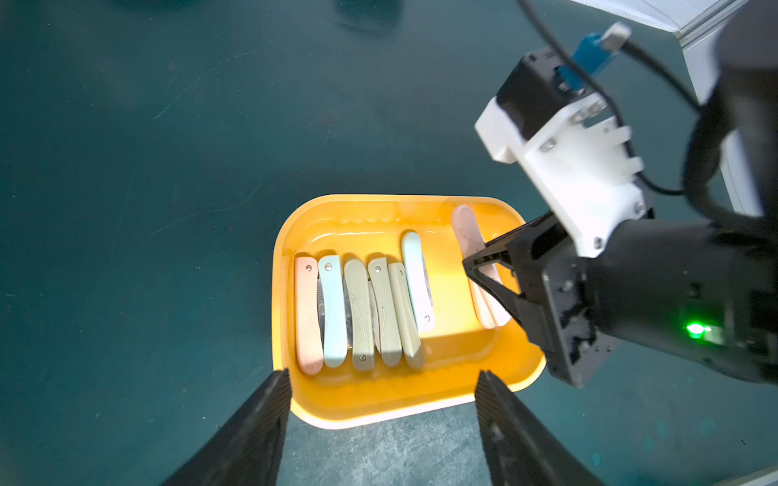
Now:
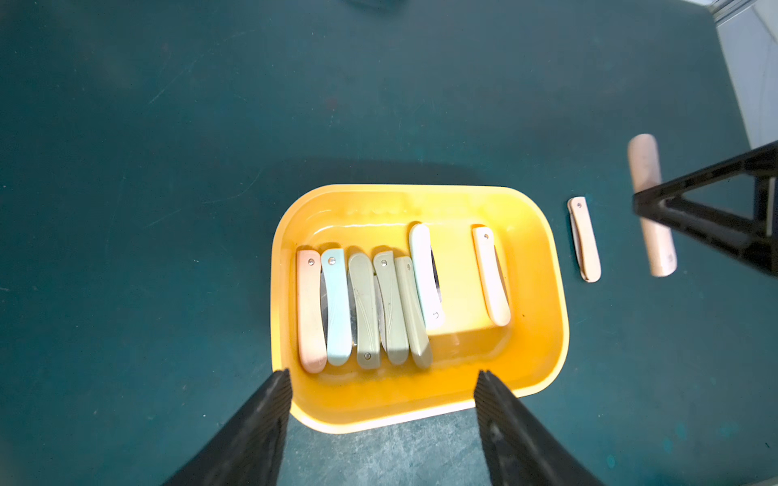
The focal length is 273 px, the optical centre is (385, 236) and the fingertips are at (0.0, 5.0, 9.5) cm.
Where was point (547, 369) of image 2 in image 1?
[530, 368]
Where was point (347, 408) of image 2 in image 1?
[343, 406]
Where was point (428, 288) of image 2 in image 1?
[419, 293]
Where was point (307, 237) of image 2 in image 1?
[304, 245]
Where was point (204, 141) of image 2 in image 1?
[206, 154]
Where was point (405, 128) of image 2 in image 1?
[397, 143]
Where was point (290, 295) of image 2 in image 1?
[288, 300]
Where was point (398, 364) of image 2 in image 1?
[391, 366]
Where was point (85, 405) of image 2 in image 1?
[87, 408]
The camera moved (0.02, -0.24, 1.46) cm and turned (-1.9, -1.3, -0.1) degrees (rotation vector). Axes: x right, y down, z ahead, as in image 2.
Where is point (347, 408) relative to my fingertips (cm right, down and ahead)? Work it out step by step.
In image 1: (343, 406)
Lens distortion: small
Corrected for the turn = (343, 406) rotated by (1.9, 1.3, 0.1) degrees = (350, 393)
Parallax in y = 393 - 408 = -15 px
Pixels from centre = 393 - 236 = 157 px
Depth = (focal length × move down - pixels from centre × move ahead) / parallax = (273 × (-0.24) - 157 × 1.46) / (-15) = (-65.52 - 229.22) / (-15) = -294.74 / (-15) = 19.6 cm
Right of the camera ≈ -2.7 cm
Down from the camera ≈ 11.6 cm
From the fingertips = (right, down, depth) - fingertips = (-2.7, 11.6, 19.6) - (0.0, 5.0, 9.5) = (-2.7, 6.6, 10.1) cm
Would the fingertips close on that exact spot? no
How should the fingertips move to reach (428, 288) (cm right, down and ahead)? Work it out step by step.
In image 1: (419, 293)
Lens distortion: small
Corrected for the turn = (419, 293) rotated by (1.9, 1.3, 0.1) degrees = (425, 284)
Parallax in y = 284 - 288 = -4 px, too small to triangulate
Depth by eye ≈ 26.6 cm
Right of the camera ≈ 4.2 cm
Down from the camera ≈ 4.7 cm
From the fingertips = (right, down, depth) - fingertips = (4.2, 4.7, 26.6) - (0.0, 5.0, 9.5) = (4.2, -0.3, 17.1) cm
Would the fingertips close on that exact spot? no
